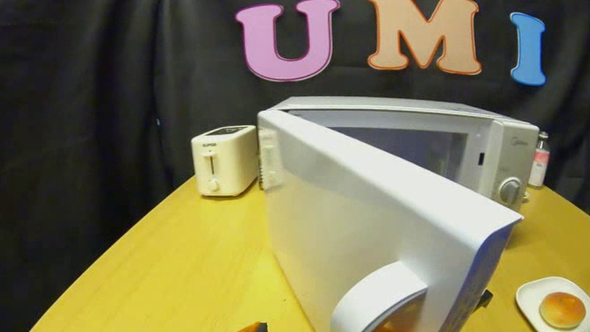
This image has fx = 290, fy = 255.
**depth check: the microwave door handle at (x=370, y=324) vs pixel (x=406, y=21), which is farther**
pixel (x=406, y=21)

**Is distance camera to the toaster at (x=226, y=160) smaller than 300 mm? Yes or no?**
no

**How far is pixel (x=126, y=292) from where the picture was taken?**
316 mm

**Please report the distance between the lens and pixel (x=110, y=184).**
658 mm

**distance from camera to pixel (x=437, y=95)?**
728 mm

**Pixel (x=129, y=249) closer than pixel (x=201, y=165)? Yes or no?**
yes

